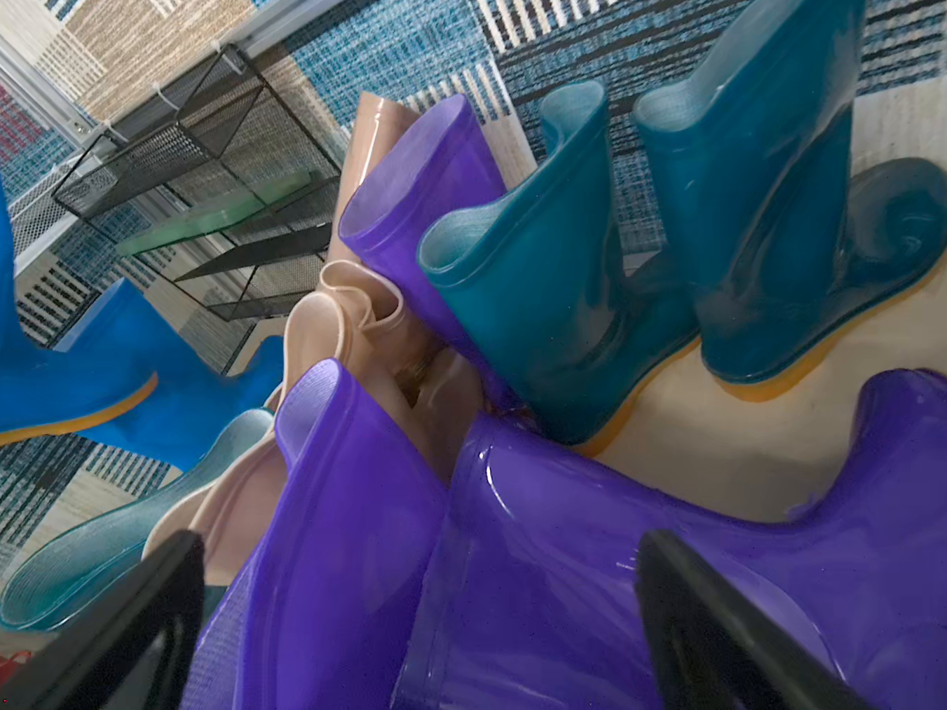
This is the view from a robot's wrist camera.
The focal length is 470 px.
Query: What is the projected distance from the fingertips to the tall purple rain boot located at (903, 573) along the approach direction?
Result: Estimated 88 mm.
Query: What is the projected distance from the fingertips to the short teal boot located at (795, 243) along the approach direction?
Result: Estimated 236 mm.
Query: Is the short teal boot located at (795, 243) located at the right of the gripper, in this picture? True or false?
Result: True.
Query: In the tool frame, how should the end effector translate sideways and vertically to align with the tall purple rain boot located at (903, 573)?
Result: Move the gripper 233 mm to the right and 128 mm down.
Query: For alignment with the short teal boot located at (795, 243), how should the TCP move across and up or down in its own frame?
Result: Aligning the claw with the short teal boot located at (795, 243) in the tool frame takes 248 mm to the right and 25 mm down.
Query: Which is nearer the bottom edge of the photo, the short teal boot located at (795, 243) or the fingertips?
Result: The fingertips are nearer the bottom of the photo than the short teal boot located at (795, 243).
